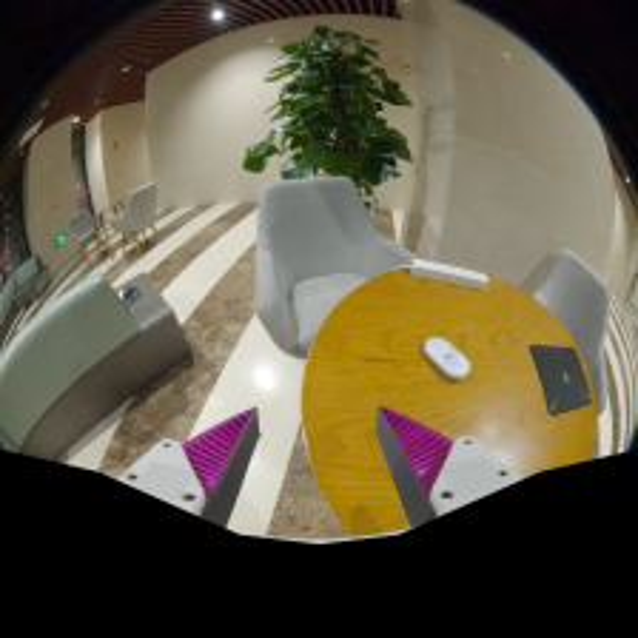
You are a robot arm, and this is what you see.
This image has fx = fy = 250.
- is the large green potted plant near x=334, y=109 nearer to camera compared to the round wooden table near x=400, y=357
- No.
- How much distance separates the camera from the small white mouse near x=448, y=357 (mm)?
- About 413mm.
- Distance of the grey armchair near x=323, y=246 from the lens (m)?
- About 1.148m.
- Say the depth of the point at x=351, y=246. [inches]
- About 46.1in.
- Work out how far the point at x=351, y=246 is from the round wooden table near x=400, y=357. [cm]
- About 83.8cm.
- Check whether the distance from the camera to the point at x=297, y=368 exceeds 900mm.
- Yes.
